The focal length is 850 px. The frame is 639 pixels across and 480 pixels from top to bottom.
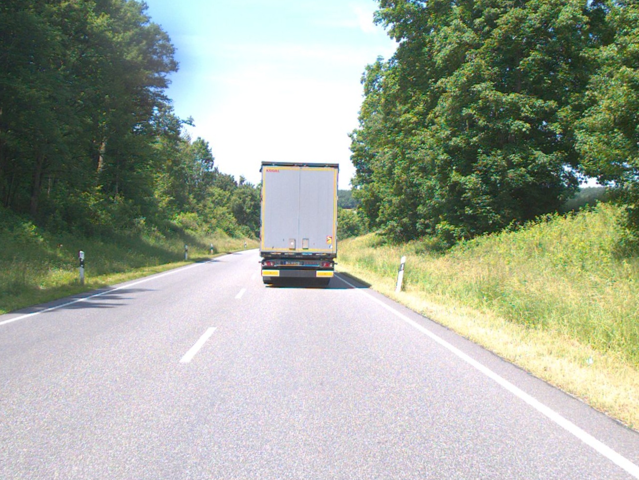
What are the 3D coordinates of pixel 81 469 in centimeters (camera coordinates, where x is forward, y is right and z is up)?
(572, -161, -148)

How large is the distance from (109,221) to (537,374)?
2158 inches

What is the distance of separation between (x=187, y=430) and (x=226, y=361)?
3962mm

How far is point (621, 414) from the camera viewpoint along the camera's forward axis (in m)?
7.67

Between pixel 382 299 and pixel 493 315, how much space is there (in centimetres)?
490

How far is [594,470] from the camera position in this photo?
228 inches

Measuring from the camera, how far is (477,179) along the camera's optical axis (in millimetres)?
37156

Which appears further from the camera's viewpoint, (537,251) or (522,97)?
(522,97)

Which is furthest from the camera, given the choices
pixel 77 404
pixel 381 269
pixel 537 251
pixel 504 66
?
pixel 381 269

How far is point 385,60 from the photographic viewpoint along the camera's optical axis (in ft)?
153

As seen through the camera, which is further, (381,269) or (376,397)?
(381,269)

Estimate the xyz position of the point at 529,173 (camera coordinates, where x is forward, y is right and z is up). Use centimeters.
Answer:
(3814, 944, 283)

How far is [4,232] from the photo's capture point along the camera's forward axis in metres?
40.8

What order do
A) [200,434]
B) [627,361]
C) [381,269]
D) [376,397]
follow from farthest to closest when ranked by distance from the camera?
[381,269] > [627,361] > [376,397] > [200,434]

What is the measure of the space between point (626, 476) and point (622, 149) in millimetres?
16081

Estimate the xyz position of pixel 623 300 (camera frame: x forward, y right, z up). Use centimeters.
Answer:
(1476, 529, -101)

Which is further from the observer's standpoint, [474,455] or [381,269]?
[381,269]

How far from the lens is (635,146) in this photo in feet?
66.8

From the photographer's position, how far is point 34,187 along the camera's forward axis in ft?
188

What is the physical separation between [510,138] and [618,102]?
19473 millimetres

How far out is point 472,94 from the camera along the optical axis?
3880 cm

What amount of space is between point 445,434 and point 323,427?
1.03 metres

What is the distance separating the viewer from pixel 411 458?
6.06m
